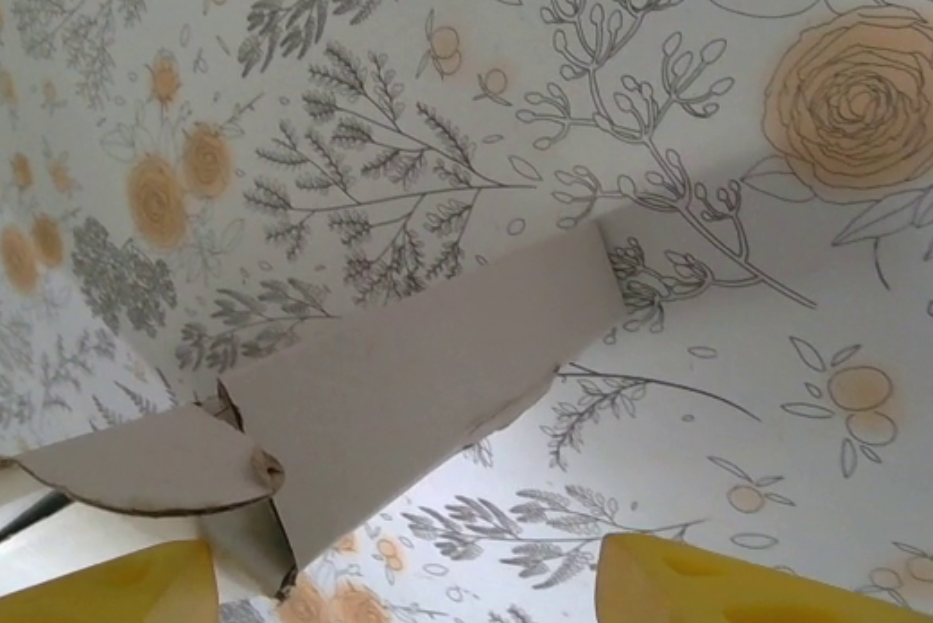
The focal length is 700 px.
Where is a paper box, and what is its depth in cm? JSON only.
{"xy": [327, 429], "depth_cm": 9.8}
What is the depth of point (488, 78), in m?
0.199
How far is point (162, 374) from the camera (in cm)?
34.0
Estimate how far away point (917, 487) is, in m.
0.162
